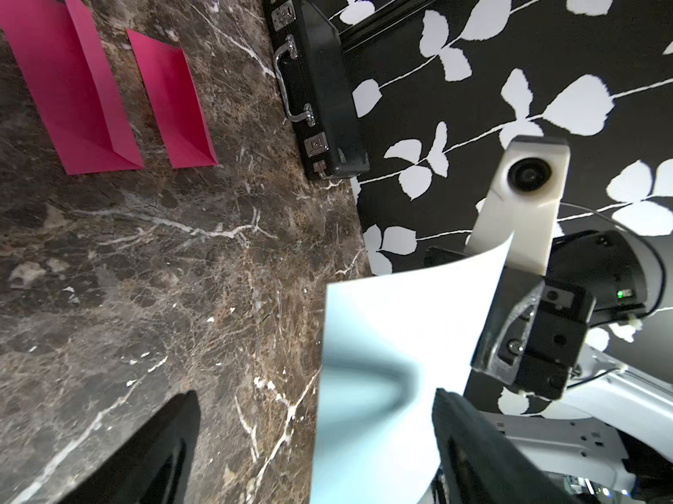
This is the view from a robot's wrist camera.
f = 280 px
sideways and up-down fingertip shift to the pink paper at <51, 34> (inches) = 7.3 to the left / 4.8 up
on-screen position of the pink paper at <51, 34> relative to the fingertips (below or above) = above
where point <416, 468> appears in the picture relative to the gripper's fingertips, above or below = below
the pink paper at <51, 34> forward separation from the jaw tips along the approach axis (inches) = 7.0
